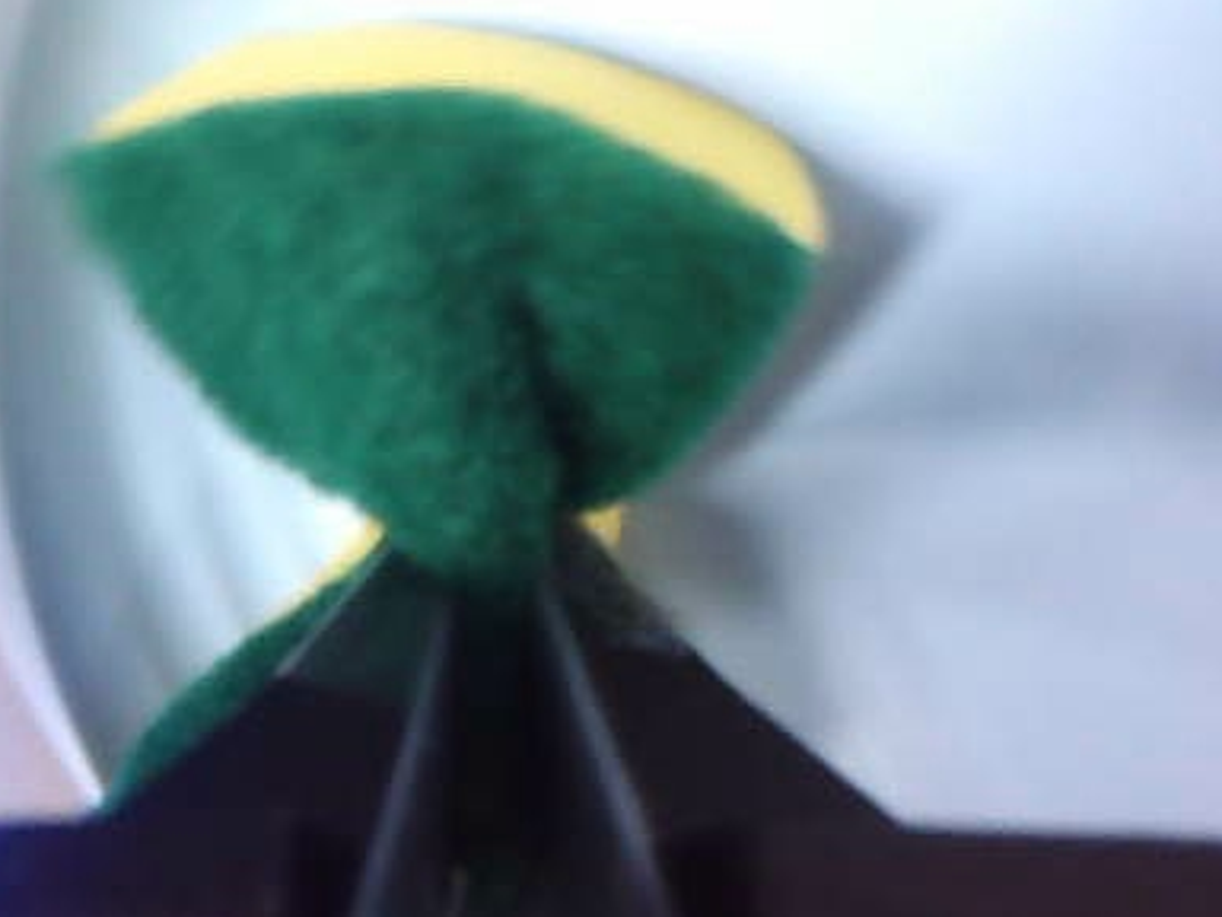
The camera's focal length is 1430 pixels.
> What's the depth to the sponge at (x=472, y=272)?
15 cm from the camera.
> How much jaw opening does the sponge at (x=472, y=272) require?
Maybe 8 cm.
